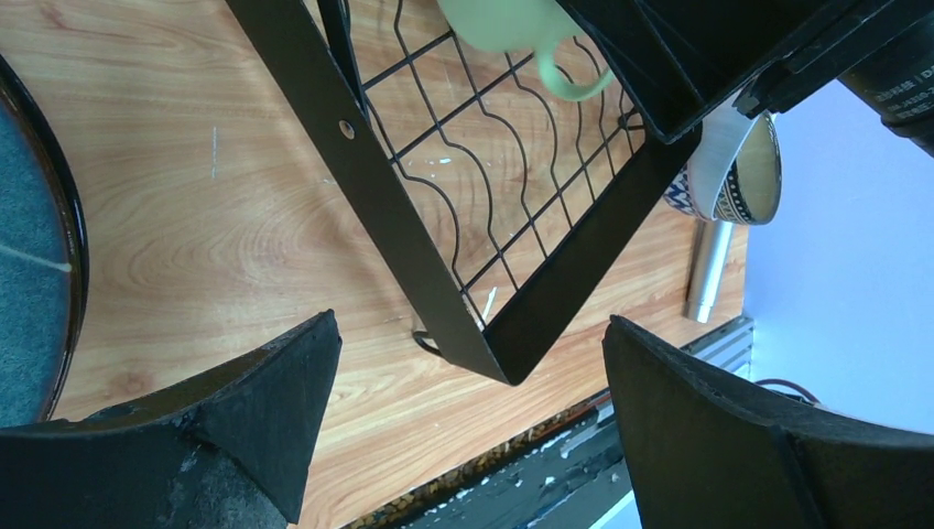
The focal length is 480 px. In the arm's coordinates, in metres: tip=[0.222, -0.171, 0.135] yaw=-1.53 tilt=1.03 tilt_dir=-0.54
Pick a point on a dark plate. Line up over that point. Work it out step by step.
Dark plate: pixel (34, 254)
Where the gripper would land: (301, 284)
Error right in the picture ≈ -0.100 m
Error up in the picture ≈ 0.022 m
Picture right, in the arm's axes = (cos(yaw), sin(yaw)) = (cos(-1.53), sin(-1.53)) = (0.041, -0.999)
Picture up, in the arm's axes = (-sin(yaw), cos(yaw)) = (0.999, 0.041)
Move = error right × picture right + error up × picture up = -0.100 × (0.041, -0.999) + 0.022 × (0.999, 0.041) = (0.018, 0.101) m
Goal = tip + move = (0.222, -0.171) + (0.018, 0.101) = (0.240, -0.070) m
Distance to move = √(0.018² + 0.101²) = 0.103 m
Lined up before the move (within 0.02 m)? 0.103 ≥ 0.02, so no
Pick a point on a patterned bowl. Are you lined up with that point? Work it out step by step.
Patterned bowl: pixel (736, 177)
Where the gripper would land: (301, 284)
Error right in the picture ≈ 0.322 m
Error up in the picture ≈ 0.072 m
Picture right, in the arm's axes = (cos(yaw), sin(yaw)) = (cos(-1.53), sin(-1.53)) = (0.041, -0.999)
Picture up, in the arm's axes = (-sin(yaw), cos(yaw)) = (0.999, 0.041)
Move = error right × picture right + error up × picture up = 0.322 × (0.041, -0.999) + 0.072 × (0.999, 0.041) = (0.085, -0.319) m
Goal = tip + move = (0.222, -0.171) + (0.085, -0.319) = (0.307, -0.490) m
Distance to move = √(0.085² + (-0.319)²) = 0.330 m
Lined up (within 0.02 m)? 0.330 ≥ 0.02, so no
